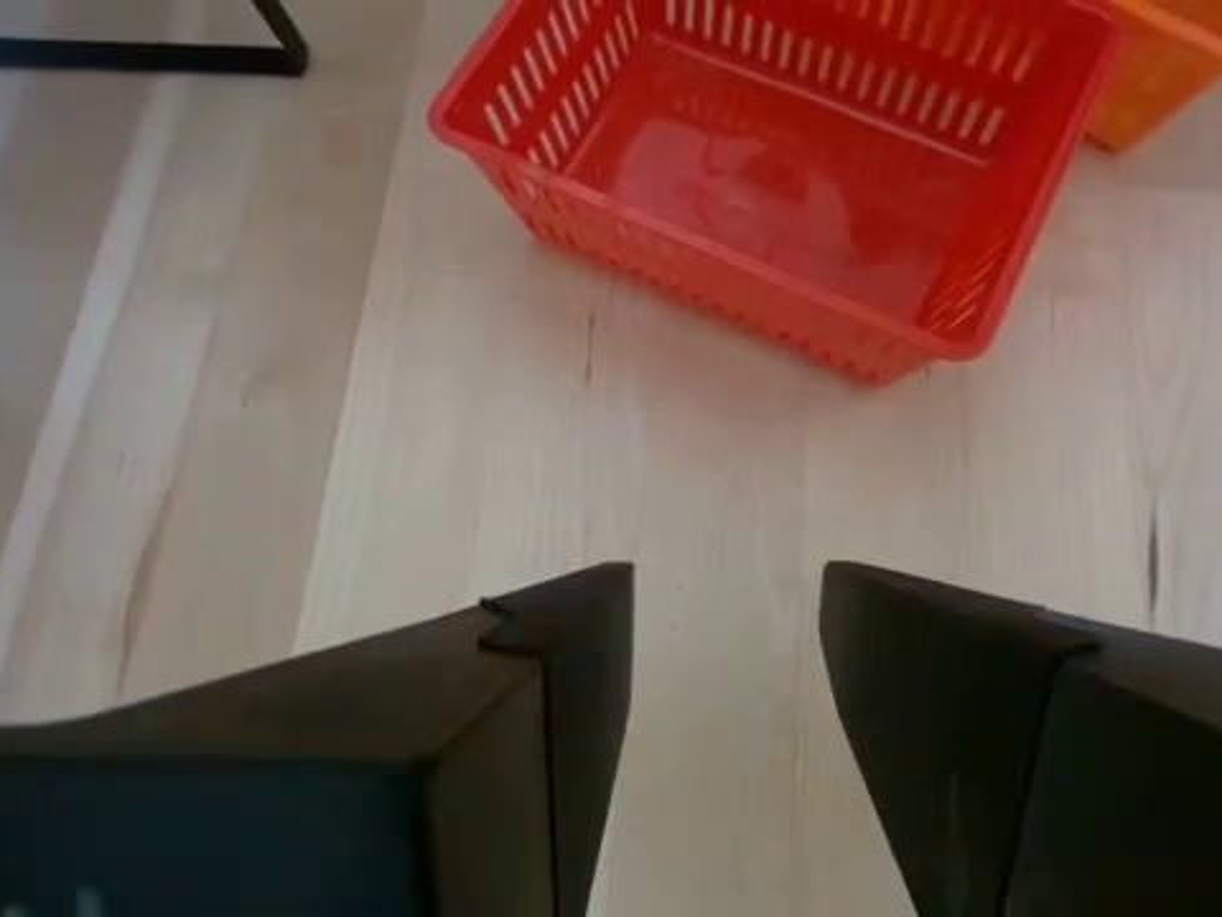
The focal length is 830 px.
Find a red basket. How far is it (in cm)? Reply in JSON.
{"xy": [787, 166], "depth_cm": 27.8}
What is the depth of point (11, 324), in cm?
27.6
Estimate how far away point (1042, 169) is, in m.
0.21
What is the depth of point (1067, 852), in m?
0.06
